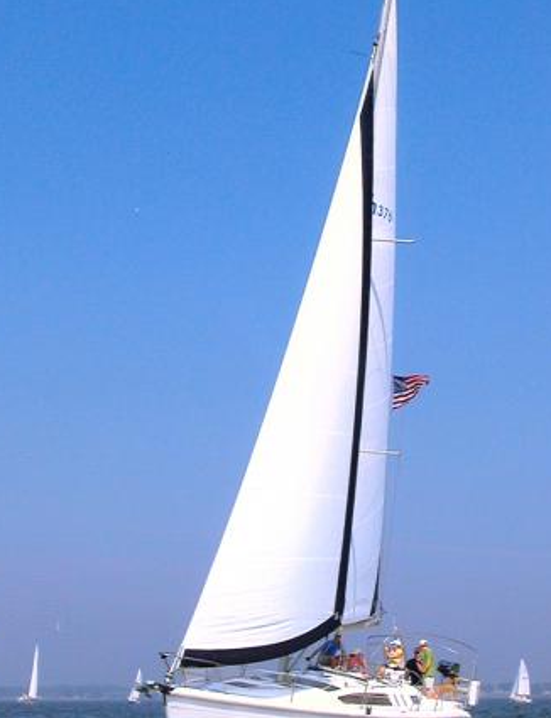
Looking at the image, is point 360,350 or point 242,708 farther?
point 360,350

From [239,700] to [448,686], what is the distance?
6623 mm

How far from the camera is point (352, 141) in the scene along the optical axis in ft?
93.6

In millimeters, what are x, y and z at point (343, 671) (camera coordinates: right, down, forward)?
(1335, 6095, 26408)

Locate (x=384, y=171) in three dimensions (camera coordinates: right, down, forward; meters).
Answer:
(2.34, -4.03, 29.31)

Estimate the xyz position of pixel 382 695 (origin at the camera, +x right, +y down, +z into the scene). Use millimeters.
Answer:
(2013, 6305, 25396)

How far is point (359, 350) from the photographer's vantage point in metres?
28.1

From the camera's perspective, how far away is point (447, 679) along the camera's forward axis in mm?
29170

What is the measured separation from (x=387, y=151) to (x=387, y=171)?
433 millimetres

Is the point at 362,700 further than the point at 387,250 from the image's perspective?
No

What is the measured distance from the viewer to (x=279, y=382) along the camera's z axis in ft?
89.0

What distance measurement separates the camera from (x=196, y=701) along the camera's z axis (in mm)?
23564

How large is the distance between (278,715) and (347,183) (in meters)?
11.1

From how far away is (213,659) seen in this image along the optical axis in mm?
24687

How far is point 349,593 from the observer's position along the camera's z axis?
1087 inches

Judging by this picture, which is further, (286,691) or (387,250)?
(387,250)

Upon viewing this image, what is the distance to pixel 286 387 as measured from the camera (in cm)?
2705

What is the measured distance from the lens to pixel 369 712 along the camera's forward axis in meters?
24.6

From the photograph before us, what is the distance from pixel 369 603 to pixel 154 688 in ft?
19.9

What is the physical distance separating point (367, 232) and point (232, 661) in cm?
943

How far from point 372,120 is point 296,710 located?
40.6 feet
